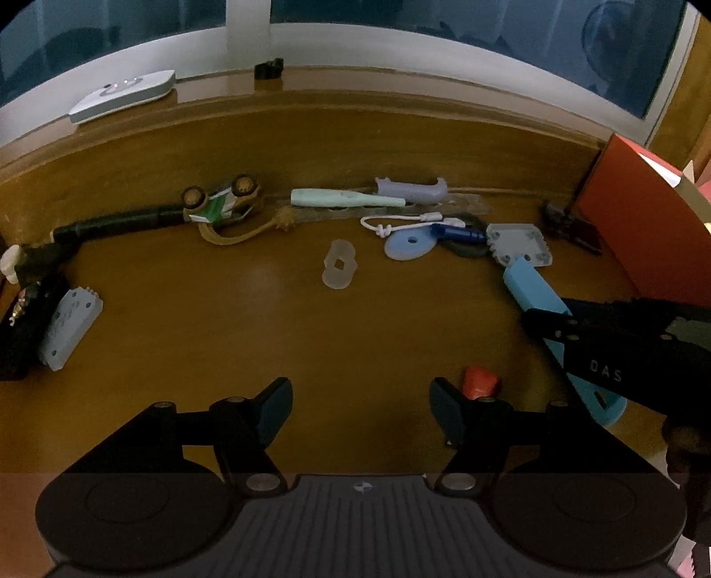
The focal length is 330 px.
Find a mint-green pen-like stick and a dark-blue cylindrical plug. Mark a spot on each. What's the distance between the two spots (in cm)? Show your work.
Mint-green pen-like stick: at (329, 198), depth ≈ 26.2 cm
Dark-blue cylindrical plug: at (456, 232), depth ≈ 25.6 cm
Gap across the image ≈ 10.6 cm
Depth gap = 26.2 − 25.6 = 0.6 cm
Total distance = √(gap across the image² + depth gap²) = √(10.6² + 0.6²) = 10.6 cm
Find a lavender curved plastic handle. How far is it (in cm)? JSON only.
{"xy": [409, 190], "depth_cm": 27.5}
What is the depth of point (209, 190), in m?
0.241
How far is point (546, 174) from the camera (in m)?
0.317
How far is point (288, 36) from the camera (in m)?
0.233
